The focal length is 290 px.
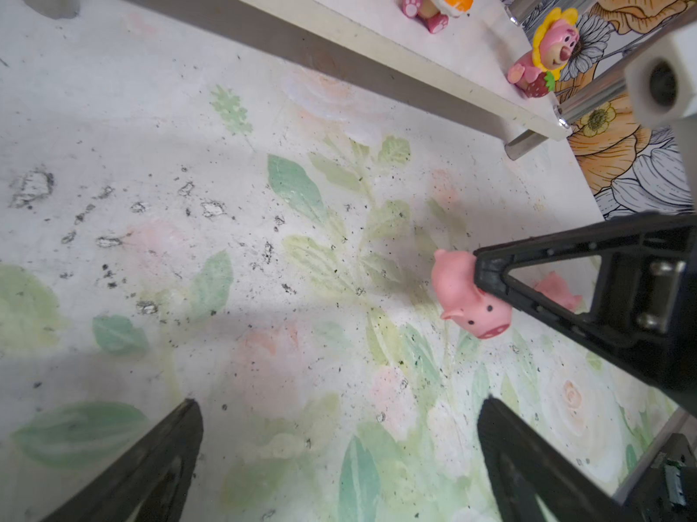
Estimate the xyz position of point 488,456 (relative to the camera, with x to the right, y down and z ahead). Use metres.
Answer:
(0.044, 0.057, 0.095)

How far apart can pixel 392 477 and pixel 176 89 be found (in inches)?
9.53

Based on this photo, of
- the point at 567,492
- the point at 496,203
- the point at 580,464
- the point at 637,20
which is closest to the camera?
the point at 567,492

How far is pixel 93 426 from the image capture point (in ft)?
0.358

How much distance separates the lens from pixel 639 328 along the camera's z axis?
12.8 cm

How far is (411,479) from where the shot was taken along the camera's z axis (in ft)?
0.568

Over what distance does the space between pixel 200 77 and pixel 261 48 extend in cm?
6.2

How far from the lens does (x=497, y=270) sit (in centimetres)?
15.1

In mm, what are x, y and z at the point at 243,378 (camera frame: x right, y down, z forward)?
(-50, 52, 141)

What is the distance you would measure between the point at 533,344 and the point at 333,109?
27.3 centimetres

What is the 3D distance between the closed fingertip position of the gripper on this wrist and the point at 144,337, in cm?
9.2

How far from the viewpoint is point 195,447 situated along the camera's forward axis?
0.305ft

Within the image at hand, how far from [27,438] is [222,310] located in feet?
0.242

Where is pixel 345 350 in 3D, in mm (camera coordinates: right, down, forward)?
(-2, 49, 175)

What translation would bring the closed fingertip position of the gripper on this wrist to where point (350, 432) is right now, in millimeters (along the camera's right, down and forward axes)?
(3, 39, 66)

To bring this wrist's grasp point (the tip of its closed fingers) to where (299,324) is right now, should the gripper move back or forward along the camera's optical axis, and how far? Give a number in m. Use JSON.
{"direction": "forward", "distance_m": 0.069}

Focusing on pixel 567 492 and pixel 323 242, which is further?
pixel 323 242

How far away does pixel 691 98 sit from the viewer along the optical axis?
11.3 cm

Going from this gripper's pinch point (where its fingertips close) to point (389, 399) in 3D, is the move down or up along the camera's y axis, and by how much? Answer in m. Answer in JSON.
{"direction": "down", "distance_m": 0.031}

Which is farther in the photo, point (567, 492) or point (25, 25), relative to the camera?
point (25, 25)

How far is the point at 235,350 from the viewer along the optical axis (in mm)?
143

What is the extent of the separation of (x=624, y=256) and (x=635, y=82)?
73mm

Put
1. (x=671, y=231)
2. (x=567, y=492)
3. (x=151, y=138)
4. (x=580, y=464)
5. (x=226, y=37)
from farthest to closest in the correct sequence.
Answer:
1. (x=580, y=464)
2. (x=226, y=37)
3. (x=151, y=138)
4. (x=671, y=231)
5. (x=567, y=492)

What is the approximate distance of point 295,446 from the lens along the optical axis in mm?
145

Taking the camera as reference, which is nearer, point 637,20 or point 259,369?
point 259,369

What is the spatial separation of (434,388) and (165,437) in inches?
6.66

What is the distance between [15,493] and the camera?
0.312 feet
